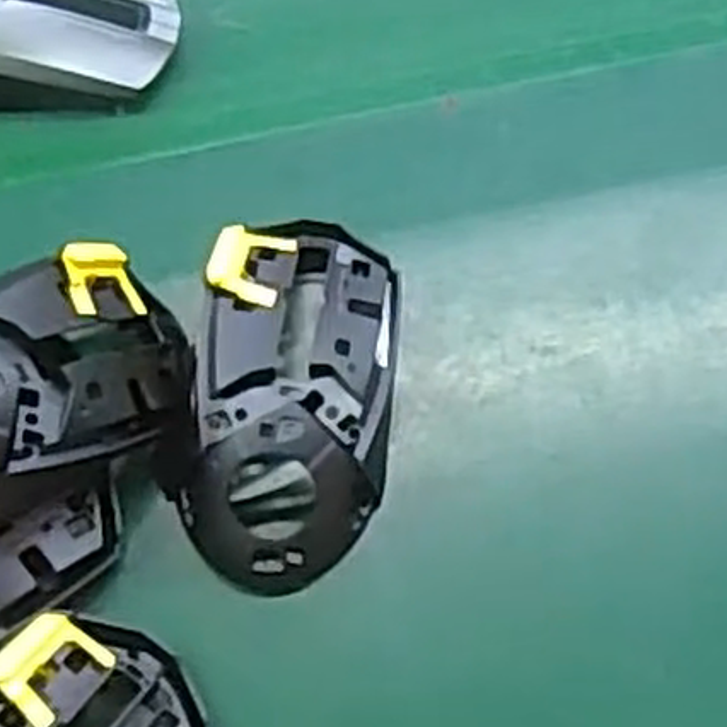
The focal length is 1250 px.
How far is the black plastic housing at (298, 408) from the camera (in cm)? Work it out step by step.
Edge pixels: (315, 222), (265, 598)
Real size ≈ 12.0 cm
Size in the image = √((315 - 265)² + (598 - 222)²) = 379 px
Distance from the camera = focal length · real size / size in the image = 1250 · 12.0 / 379 = 39.6 cm
